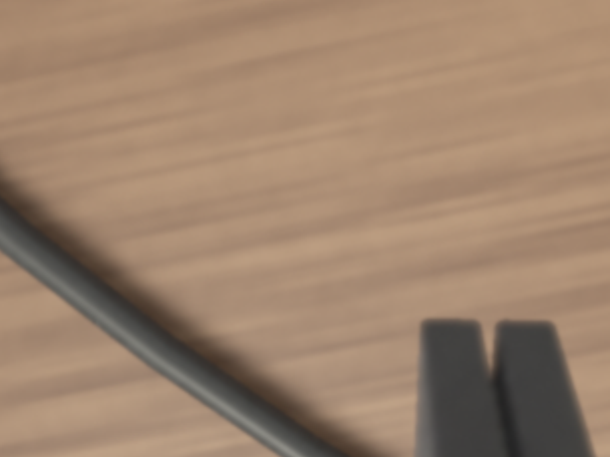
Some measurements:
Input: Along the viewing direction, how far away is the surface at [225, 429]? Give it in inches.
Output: 7.0 in.
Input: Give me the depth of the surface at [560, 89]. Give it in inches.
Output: 6.4 in.
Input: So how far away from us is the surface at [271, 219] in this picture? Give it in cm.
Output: 16.9 cm.
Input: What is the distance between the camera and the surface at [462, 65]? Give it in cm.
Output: 16.2 cm.
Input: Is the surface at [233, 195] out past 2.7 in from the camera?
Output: Yes.
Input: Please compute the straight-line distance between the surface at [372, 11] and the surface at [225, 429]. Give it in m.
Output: 0.058 m.
